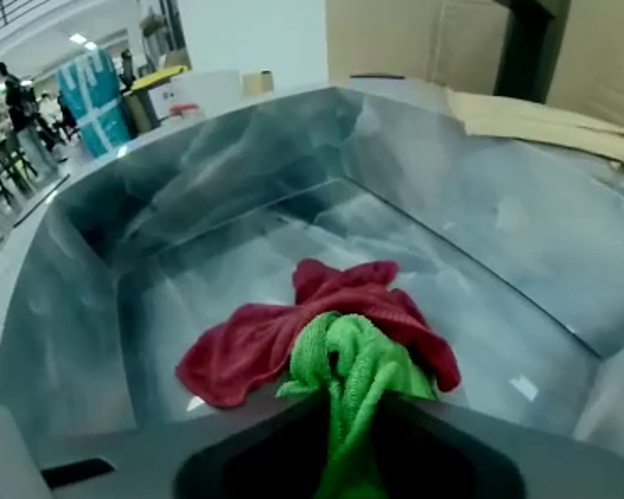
The smaller bright green microfibre towel at pixel (353,385) is how far from the camera? Give it in meters. Answer in a sentence.
From the lens, the smaller bright green microfibre towel at pixel (353,385) is about 0.096 m away.
What's the distance from my viewpoint to the crumpled red towel at pixel (247,341)? Give it in meters. Answer in a sentence.
From the lens, the crumpled red towel at pixel (247,341) is about 0.193 m away.
What's the range from the camera to the point at (172,312)? Give it in meters. Answer in a sentence.
The picture puts the point at (172,312) at a depth of 0.234 m.
How far apart are the smaller bright green microfibre towel at pixel (353,385) and the crumpled red towel at pixel (247,341) in real space, point to point? Give it in meters. Answer in a sentence.
The straight-line distance between the smaller bright green microfibre towel at pixel (353,385) and the crumpled red towel at pixel (247,341) is 0.119 m.
Roughly how far is the point at (363,331) from the point at (530,211) in the actual scene? Give it in meters. Answer in a sentence.
Between the point at (363,331) and the point at (530,211), the distance is 0.175 m.
In this picture, how far from the camera is the point at (338,108)? Give it in meters. Answer in a sentence.
From the viewpoint of this photo, the point at (338,108) is 0.313 m away.
